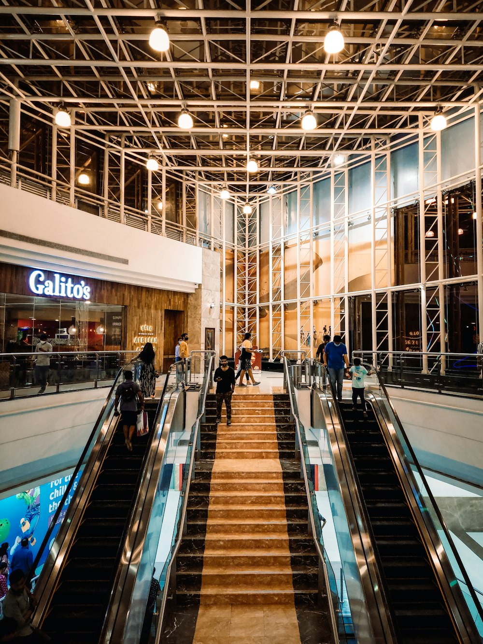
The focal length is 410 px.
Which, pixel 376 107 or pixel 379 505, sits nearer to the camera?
pixel 379 505

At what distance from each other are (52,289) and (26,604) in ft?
34.1

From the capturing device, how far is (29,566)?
754cm

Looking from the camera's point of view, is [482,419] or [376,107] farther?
[376,107]

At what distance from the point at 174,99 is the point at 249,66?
3078mm

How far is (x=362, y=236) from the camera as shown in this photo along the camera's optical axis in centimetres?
1783

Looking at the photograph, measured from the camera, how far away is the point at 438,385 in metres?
9.47

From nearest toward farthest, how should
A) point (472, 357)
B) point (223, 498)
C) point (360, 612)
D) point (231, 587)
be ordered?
point (360, 612) < point (231, 587) < point (223, 498) < point (472, 357)

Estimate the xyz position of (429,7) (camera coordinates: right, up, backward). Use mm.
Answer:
(4969, 8305, -10727)

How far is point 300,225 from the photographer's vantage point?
843 inches

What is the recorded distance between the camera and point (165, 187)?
62.9 ft

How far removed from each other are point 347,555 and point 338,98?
14.3 meters

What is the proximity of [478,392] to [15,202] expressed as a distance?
492 inches

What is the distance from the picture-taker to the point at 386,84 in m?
12.4

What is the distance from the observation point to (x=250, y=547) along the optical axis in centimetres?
710

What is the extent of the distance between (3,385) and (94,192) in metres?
9.88

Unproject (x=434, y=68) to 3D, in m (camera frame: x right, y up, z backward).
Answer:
(5.23, 6.87, -11.00)

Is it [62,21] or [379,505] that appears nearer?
[379,505]

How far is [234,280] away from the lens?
2409 cm

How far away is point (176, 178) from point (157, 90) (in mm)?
5198

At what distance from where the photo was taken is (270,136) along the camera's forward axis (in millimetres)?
17797

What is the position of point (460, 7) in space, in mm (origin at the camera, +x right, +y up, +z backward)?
(5457, 7839, -10141)

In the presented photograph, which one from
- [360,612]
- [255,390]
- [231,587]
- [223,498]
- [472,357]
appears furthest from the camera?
[255,390]
